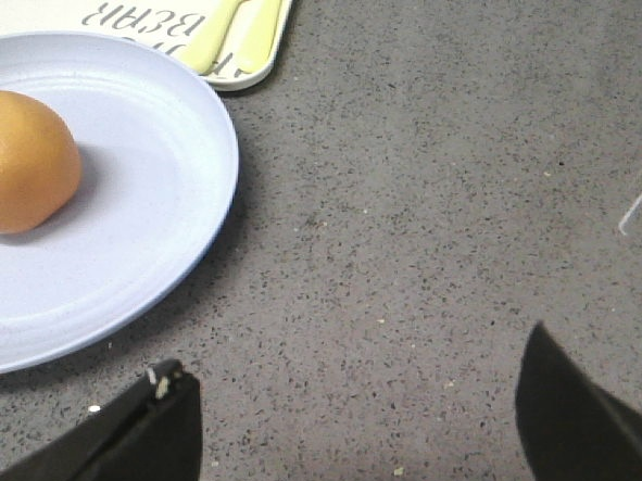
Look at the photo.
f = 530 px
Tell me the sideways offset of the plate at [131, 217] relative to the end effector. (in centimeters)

Left 12.3 cm

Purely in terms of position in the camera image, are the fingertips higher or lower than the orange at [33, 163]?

Lower

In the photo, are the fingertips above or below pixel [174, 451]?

Above

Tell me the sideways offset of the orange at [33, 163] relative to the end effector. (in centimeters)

Left 15.0 cm

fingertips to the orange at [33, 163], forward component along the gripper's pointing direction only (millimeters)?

Roughly 152 mm

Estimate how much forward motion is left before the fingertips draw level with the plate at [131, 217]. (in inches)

Roughly 7.4 in

